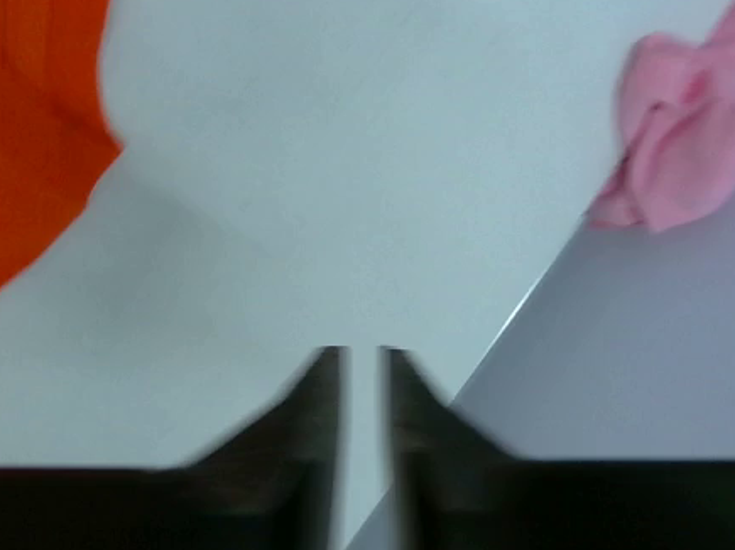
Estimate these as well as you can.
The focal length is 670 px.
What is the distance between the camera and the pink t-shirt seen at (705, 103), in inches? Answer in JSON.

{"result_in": 15.0}

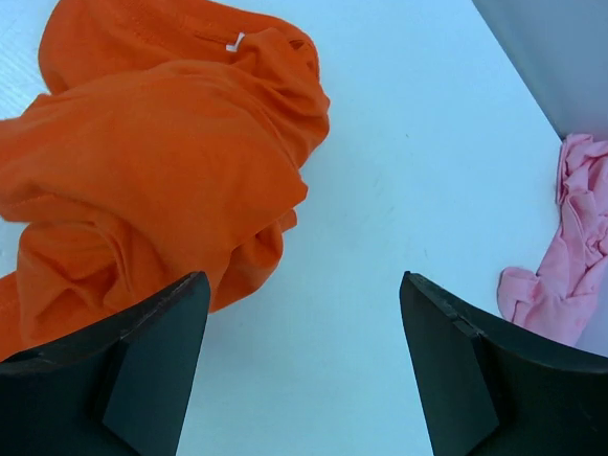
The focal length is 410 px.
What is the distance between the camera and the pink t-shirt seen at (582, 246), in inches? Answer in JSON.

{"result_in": 20.5}

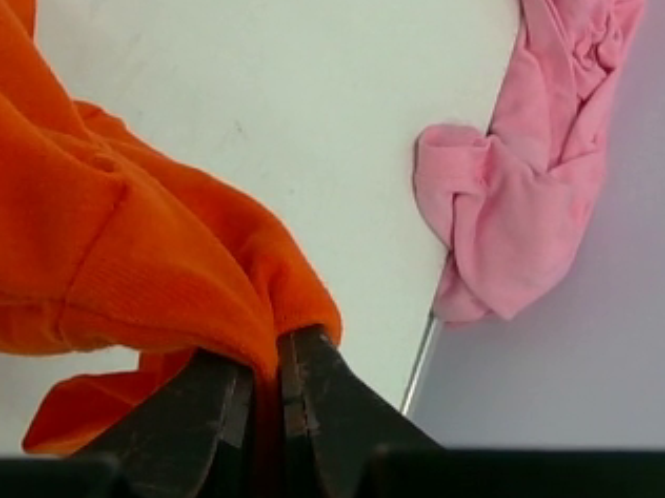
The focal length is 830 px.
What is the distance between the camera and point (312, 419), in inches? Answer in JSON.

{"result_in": 3.5}

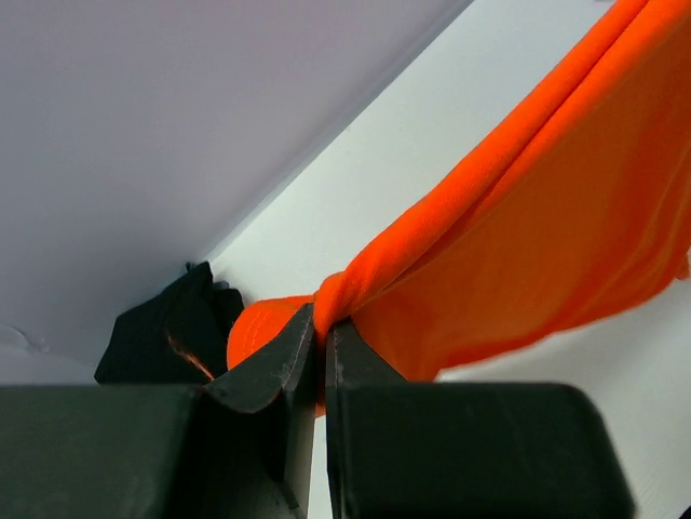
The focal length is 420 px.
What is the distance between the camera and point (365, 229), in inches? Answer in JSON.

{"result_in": 27.2}

